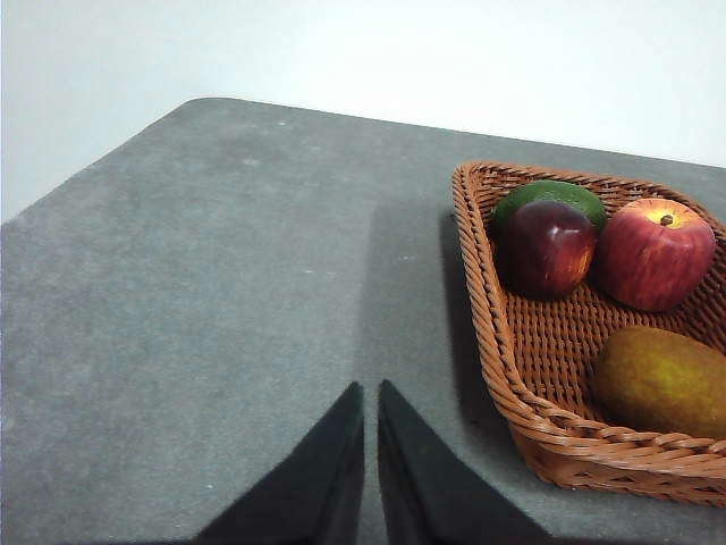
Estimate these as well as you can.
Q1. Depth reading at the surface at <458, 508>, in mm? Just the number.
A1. 72

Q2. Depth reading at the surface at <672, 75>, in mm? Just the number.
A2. 647

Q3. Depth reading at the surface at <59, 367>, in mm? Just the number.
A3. 268

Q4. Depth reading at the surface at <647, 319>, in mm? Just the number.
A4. 357

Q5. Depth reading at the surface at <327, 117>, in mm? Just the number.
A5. 689

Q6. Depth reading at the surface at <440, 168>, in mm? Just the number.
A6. 579

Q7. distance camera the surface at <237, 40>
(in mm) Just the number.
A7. 649

